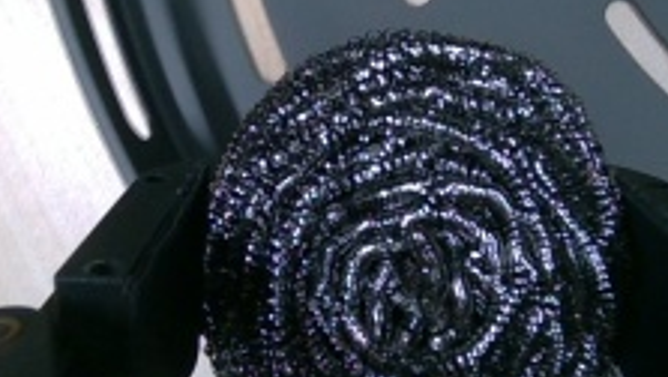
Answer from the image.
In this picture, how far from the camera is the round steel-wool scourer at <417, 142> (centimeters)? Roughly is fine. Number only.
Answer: 7
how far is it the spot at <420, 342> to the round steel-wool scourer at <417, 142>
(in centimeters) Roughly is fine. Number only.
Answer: 2
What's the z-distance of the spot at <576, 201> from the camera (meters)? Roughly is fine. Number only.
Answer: 0.07
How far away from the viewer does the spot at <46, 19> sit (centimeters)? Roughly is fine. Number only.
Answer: 16
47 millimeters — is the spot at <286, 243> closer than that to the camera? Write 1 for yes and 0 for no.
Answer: 0
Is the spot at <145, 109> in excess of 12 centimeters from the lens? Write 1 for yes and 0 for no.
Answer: 1
